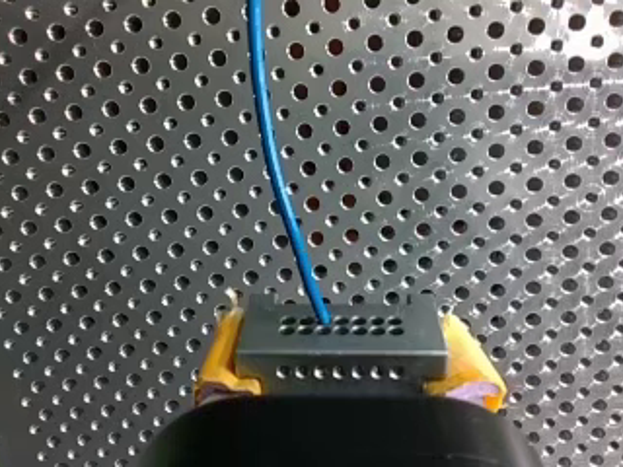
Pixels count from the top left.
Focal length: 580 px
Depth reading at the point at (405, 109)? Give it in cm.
roughly 31 centimetres
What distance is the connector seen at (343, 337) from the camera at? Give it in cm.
roughly 11 centimetres
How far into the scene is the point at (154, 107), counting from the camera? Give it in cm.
roughly 32 centimetres
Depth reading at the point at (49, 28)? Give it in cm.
roughly 31 centimetres
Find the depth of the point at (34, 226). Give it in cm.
roughly 34 centimetres
